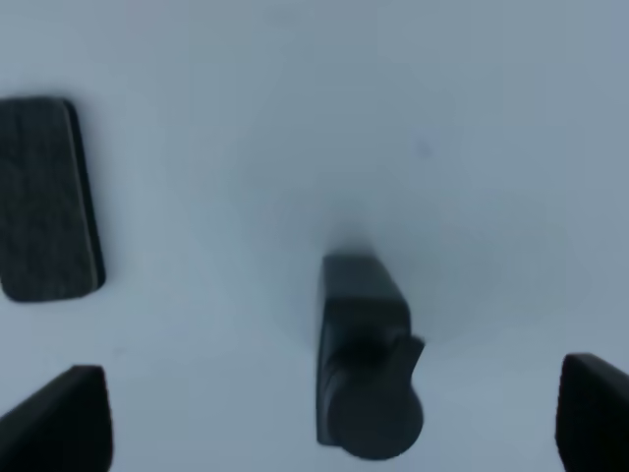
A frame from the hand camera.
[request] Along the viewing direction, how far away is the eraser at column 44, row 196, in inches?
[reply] 11.9 inches
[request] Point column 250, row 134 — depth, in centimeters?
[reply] 31.5 centimeters
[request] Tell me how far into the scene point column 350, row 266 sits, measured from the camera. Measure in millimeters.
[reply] 290 millimeters
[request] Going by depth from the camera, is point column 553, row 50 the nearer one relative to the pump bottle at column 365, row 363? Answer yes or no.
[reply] No
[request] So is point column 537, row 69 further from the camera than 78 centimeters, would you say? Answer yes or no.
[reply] No
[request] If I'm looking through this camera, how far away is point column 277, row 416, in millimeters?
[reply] 337 millimeters
